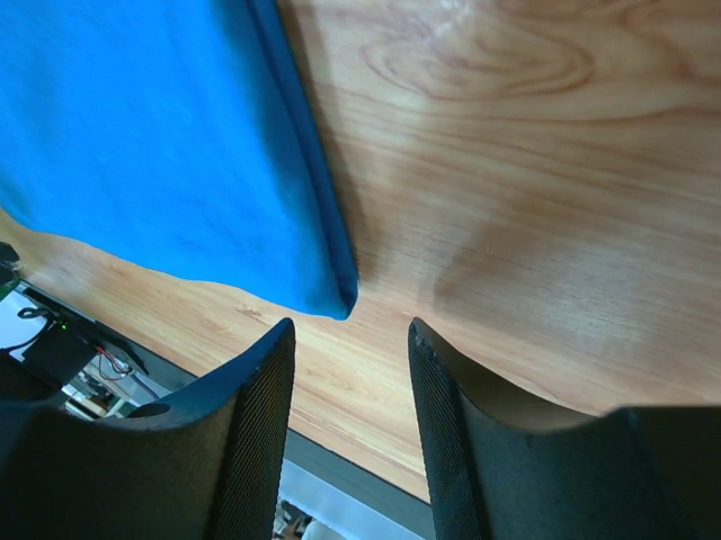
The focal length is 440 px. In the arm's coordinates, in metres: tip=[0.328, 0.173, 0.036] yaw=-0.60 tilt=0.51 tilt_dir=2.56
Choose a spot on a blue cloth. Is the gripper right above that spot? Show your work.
Blue cloth: pixel (161, 145)
Going straight down, the gripper lands at: (378, 287)
Offset right in the picture ≈ -0.069 m
Offset up in the picture ≈ 0.048 m
Picture right, in the arm's axes = (cos(yaw), sin(yaw)) = (cos(-0.60), sin(-0.60)) = (0.825, -0.565)
Picture up, in the arm's axes = (-sin(yaw), cos(yaw)) = (0.565, 0.825)
Move = offset right × picture right + offset up × picture up = -0.069 × (0.825, -0.565) + 0.048 × (0.565, 0.825) = (-0.030, 0.079) m
Target = tip + move = (0.328, 0.173) + (-0.030, 0.079) = (0.298, 0.252) m
Length of the move = √((-0.030)² + 0.079²) = 0.085 m
Lined up (within 0.02 m)? 0.085 ≥ 0.02, so no
